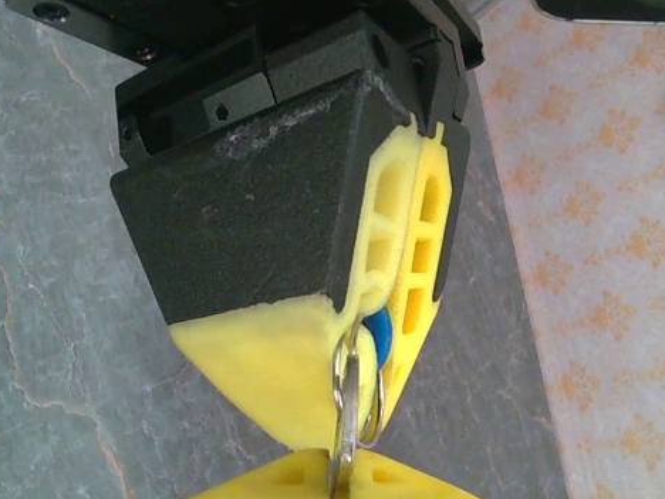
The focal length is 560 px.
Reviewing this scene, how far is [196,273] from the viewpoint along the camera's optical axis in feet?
0.33

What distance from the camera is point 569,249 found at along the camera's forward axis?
699 millimetres

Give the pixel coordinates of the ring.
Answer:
(357, 385)

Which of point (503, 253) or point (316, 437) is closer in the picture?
point (316, 437)

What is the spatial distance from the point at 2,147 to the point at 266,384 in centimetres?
38.6

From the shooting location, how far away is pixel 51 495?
1.135 ft

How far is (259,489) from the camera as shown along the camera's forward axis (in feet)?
0.24

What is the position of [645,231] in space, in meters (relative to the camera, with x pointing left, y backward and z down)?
(-0.356, -0.630, -0.021)

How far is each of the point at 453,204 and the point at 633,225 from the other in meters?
0.61

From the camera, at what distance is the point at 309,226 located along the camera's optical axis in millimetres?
88

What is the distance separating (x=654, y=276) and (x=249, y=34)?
0.64 meters

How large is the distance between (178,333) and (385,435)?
0.45 meters

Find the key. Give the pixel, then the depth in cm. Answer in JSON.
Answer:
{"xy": [340, 478], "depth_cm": 7.7}

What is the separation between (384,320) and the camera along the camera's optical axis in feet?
0.35

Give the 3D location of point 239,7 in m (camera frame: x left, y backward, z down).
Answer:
(0.016, -0.094, -0.041)

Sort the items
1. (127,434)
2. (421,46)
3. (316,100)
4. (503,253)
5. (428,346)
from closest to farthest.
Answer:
(316,100), (421,46), (127,434), (428,346), (503,253)

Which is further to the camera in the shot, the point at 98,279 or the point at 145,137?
the point at 98,279

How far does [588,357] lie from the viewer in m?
0.66

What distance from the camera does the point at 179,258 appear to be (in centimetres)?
10.2
